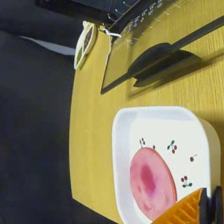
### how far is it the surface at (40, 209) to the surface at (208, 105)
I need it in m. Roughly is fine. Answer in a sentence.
Going straight from the surface at (40, 209) to the surface at (208, 105) covers 0.85 m.

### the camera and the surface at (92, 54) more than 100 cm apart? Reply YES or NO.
NO

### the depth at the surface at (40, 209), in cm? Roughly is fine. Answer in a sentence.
The surface at (40, 209) sits 82 cm from the camera.

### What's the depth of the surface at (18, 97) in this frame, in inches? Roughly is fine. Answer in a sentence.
From the lens, the surface at (18, 97) is about 38 in away.

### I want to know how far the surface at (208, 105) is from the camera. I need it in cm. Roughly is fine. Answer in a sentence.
In camera coordinates, the surface at (208, 105) has a depth of 22 cm.

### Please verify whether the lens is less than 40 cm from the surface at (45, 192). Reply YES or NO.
NO

